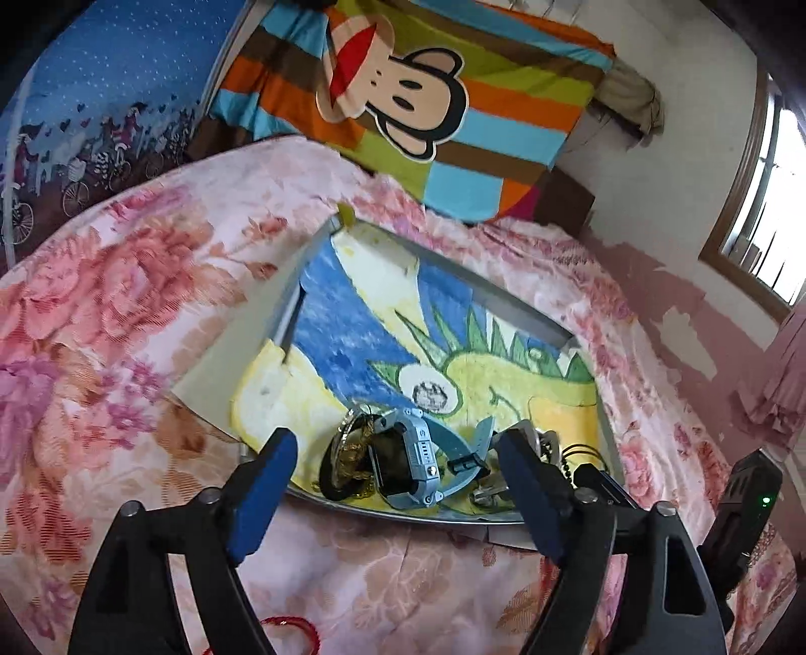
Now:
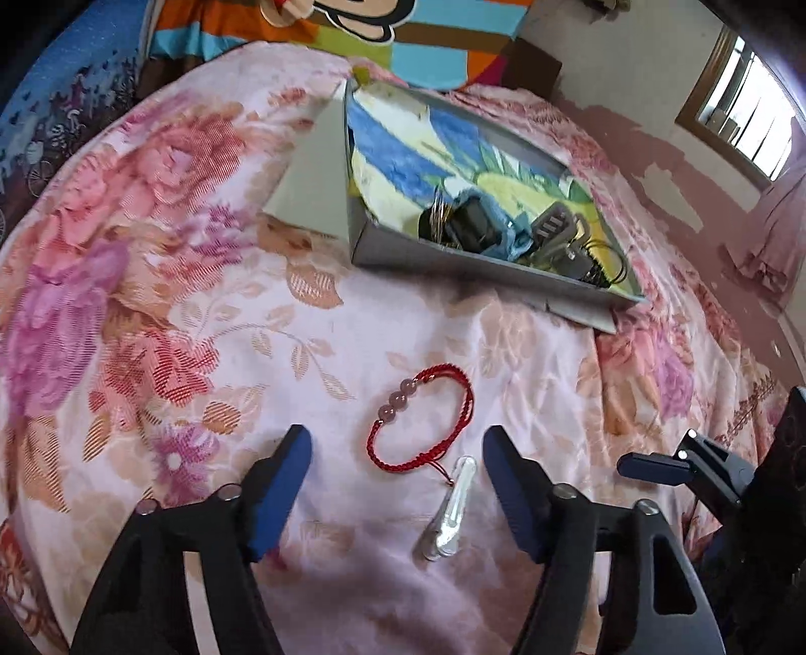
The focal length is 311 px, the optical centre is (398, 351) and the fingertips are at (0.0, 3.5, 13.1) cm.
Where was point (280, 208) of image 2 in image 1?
[190, 388]
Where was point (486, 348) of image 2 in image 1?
[364, 603]
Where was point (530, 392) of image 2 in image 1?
[422, 639]
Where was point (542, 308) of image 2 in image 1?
[479, 539]
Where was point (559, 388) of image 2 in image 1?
[466, 634]
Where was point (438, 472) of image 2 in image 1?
out of view
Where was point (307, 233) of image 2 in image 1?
[207, 428]
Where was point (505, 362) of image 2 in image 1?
[386, 617]
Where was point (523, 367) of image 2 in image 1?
[420, 614]
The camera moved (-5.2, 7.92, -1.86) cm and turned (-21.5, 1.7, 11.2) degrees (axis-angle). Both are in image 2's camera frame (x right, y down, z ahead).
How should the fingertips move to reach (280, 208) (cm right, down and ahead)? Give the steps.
Same point in image 1: (190, 388)
Lens distortion: too large to triangulate
Depth ~ 17.3 cm
Right of the camera ~ -7.5 cm
Down from the camera ~ -9.1 cm
From the fingertips = (right, down, depth) - fingertips = (-7.5, -9.1, 17.3) - (0.0, 3.5, 13.1) = (-7.5, -12.6, 4.2) cm
Would closing now pinch that exact spot? no
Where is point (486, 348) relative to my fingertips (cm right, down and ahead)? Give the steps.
Same point in image 1: (364, 603)
Lens distortion: too large to triangulate
Depth ~ 17.6 cm
Right of the camera = (x - centre x) * depth / focal length = (486 - 398) * 17.6 / 311 = 5.0 cm
Down from the camera = (y - centre y) * depth / focal length = (348 - 351) * 17.6 / 311 = -0.2 cm
From the fingertips = (right, down, depth) - fingertips = (5.0, -0.2, 17.6) - (0.0, 3.5, 13.1) = (5.0, -3.7, 4.5) cm
Would closing now pinch that exact spot? no
